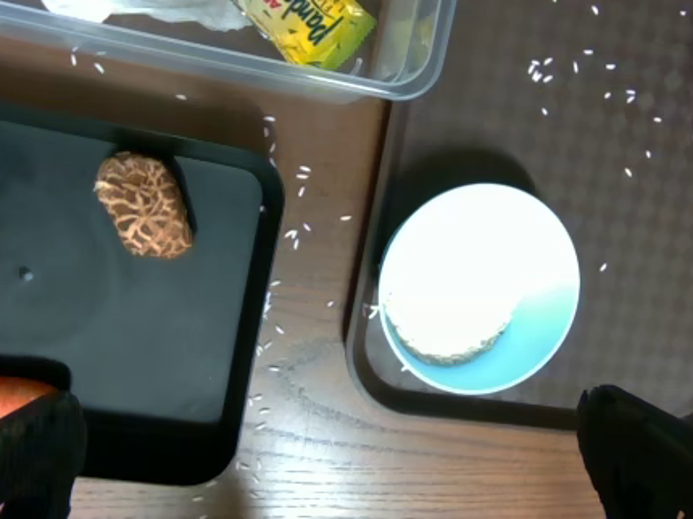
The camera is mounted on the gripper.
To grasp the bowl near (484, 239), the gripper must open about 116 mm.
